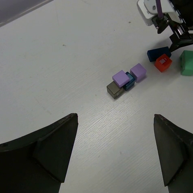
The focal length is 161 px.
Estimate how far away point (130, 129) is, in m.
0.38
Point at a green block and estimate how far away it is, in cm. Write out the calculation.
Pixel: (188, 62)
Edge pixels: (187, 50), (188, 75)
Span in pixels = sqrt((188 - 187)^2 + (75 - 50)^2) = 25 px
Real span ≈ 6.8 cm
Distance = focal length * real span / span in pixels = 161 * 6.8 / 25 = 43.8 cm
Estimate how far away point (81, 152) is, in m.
0.36
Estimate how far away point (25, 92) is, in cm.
40.1
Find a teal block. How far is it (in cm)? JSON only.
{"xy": [129, 83], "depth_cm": 38.8}
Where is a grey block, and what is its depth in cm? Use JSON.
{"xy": [115, 89], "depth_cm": 37.9}
